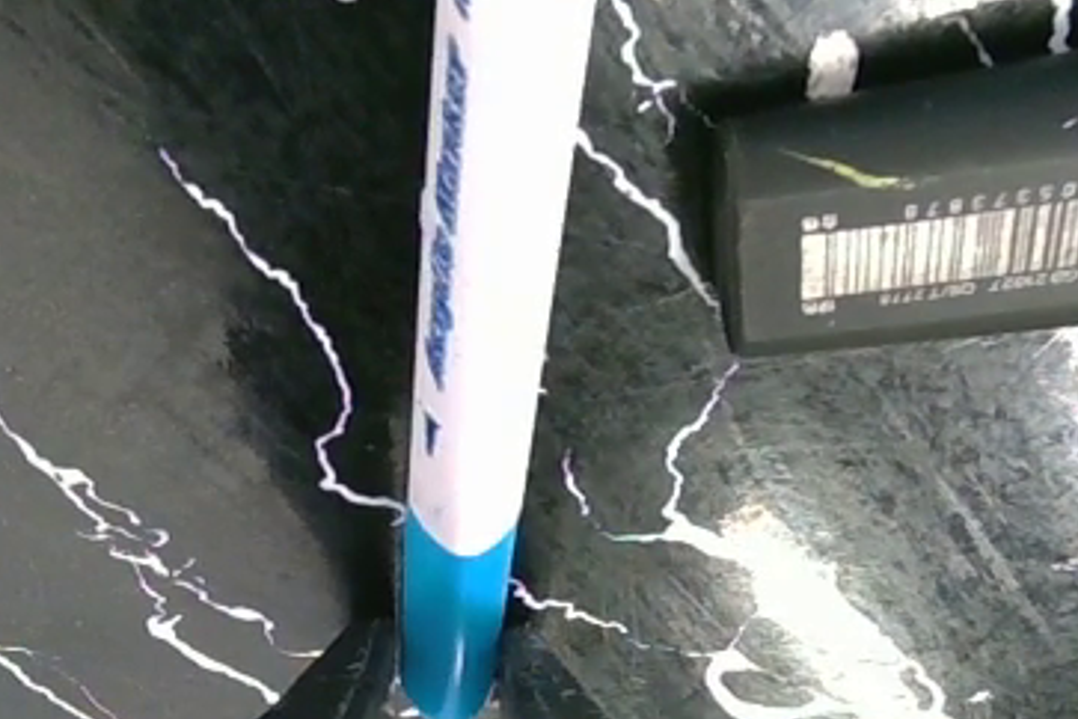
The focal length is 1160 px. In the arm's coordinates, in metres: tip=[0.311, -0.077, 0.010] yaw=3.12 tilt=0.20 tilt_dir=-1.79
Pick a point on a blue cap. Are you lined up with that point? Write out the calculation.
Blue cap: pixel (455, 616)
Spot straight below the gripper: (443, 645)
Offset right in the picture ≈ 0.002 m
Offset up in the picture ≈ 0.015 m
Picture right, in the arm's axes = (cos(yaw), sin(yaw)) = (cos(3.12), sin(3.12)) = (-1.000, 0.022)
Picture up, in the arm's axes = (-sin(yaw), cos(yaw)) = (-0.022, -1.000)
Move = offset right · picture right + offset up · picture up = 0.002 · (-1.000, 0.022) + 0.015 · (-0.022, -1.000) = (-0.002, -0.015) m
New position = tip + move = (0.311, -0.077) + (-0.002, -0.015) = (0.309, -0.092) m
Distance to move = √((-0.002)² + (-0.015)²) = 0.015 m
Lined up (within 0.02 m)? 0.015 < 0.02, so yes
